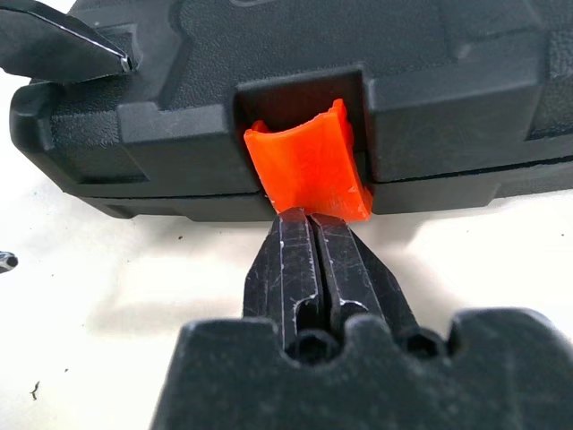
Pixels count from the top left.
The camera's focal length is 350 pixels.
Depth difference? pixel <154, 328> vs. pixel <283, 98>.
Approx. 40mm
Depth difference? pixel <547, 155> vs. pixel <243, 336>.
Approx. 39mm
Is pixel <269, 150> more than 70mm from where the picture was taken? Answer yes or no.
Yes
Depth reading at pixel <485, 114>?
Approx. 83mm
